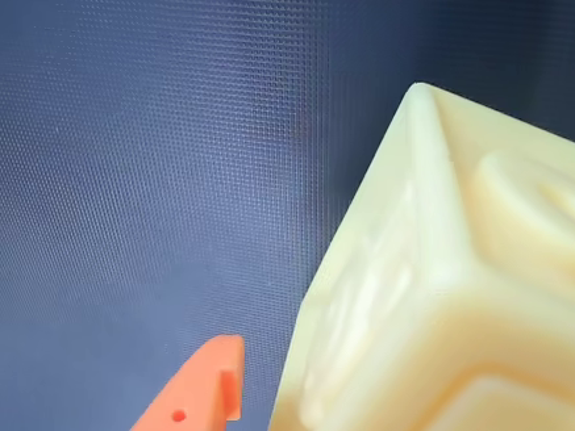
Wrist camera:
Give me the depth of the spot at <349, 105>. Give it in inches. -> It's roughly 6.4 inches from the lens.
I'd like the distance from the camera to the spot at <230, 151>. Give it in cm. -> I'd estimate 18.1 centimetres.
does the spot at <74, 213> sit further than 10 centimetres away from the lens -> yes
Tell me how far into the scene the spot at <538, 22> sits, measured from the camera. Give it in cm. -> 13.9 centimetres, roughly.
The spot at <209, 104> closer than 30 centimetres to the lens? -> yes
